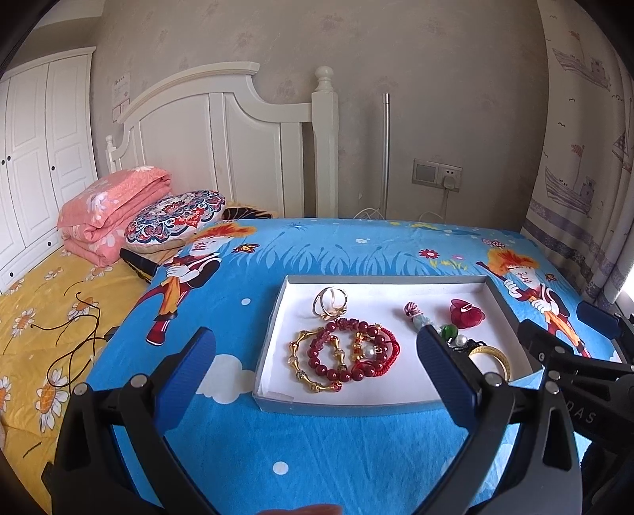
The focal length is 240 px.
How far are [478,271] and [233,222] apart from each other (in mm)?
506

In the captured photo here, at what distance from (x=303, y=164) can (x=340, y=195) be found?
173 millimetres

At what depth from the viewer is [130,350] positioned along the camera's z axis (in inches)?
9.07

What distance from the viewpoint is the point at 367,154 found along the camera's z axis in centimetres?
76.3

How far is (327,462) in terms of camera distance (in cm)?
14.6

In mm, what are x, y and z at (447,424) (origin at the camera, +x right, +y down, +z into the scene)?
(118, 148, 160)

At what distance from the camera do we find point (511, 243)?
43.9 cm

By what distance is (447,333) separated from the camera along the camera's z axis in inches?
9.48

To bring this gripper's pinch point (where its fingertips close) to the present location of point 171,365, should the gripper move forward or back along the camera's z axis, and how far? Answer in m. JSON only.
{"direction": "back", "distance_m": 0.057}

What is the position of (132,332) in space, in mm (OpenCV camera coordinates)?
(-252, 98, 255)

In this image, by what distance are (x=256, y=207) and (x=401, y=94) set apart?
0.666m

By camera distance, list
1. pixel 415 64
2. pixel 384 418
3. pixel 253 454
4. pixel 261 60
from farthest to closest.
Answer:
pixel 261 60 → pixel 415 64 → pixel 384 418 → pixel 253 454

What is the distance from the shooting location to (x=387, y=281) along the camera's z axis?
304 mm

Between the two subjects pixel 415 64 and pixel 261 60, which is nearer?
pixel 415 64

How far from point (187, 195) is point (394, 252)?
0.730 meters

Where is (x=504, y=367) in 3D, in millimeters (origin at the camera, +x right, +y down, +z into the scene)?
(209, 118, 192)

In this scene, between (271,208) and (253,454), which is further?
(271,208)

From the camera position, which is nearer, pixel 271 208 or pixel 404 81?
pixel 404 81

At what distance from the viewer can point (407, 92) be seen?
0.610 m

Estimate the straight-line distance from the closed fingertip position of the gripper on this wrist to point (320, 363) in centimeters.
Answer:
12.0

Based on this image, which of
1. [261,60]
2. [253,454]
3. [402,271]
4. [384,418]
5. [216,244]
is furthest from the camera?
[261,60]

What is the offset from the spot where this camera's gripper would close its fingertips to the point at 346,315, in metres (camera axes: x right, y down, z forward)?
(0.036, 0.029, 0.151)

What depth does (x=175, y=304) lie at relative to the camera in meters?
0.308

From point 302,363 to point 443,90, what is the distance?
84.2 centimetres

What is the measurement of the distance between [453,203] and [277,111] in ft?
2.263

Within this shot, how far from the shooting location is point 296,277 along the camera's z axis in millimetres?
310

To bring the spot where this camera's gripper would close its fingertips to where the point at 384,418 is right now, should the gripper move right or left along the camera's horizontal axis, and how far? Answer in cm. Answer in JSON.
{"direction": "right", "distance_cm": 6.1}
